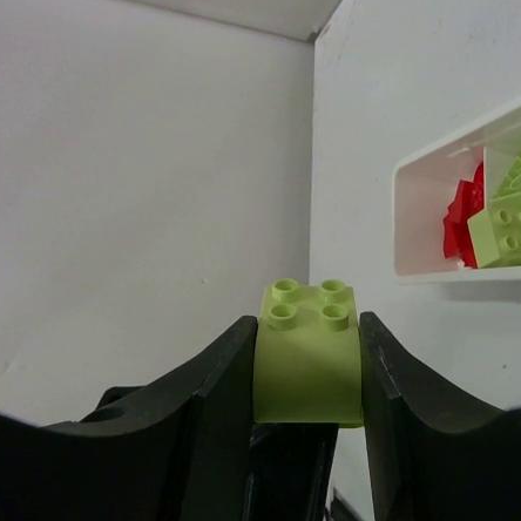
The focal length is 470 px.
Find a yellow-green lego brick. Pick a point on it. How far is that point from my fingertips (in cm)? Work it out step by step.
Where the fingertips would meet: at (309, 322), depth ~ 14.9 cm
Yellow-green lego brick: at (502, 235), depth ~ 26.2 cm
Ahead = object depth - fingertip depth = 26.2 - 14.9 = 11.3 cm
Right of the fingertips ~ 10.6 cm
Down from the fingertips ~ -3.5 cm
Total distance = sqrt(ahead**2 + right**2 + down**2) = sqrt(11.3**2 + 10.6**2 + (-3.5)**2) = 15.9 cm
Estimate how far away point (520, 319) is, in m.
0.32
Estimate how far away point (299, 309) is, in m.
0.15
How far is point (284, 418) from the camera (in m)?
0.13
